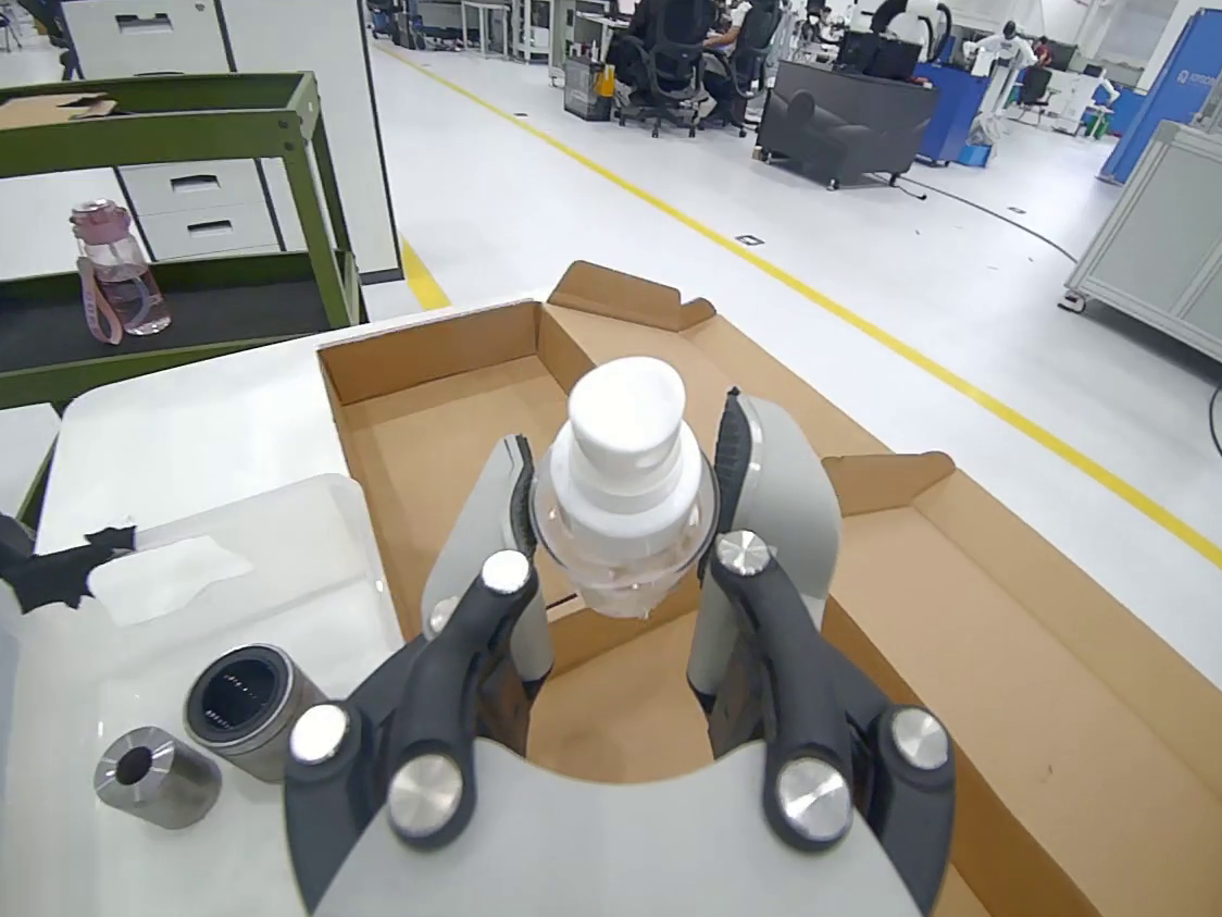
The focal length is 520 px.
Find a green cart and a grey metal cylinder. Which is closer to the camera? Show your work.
Green cart: pixel (154, 141), depth ≈ 59.6 cm
Grey metal cylinder: pixel (154, 772), depth ≈ 23.4 cm
Depths: 23.4 < 59.6
Closer to the camera: grey metal cylinder
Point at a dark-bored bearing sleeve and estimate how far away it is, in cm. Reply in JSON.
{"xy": [247, 695], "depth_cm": 27.0}
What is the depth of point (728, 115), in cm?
449.0
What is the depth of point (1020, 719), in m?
0.289
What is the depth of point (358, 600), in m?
0.361
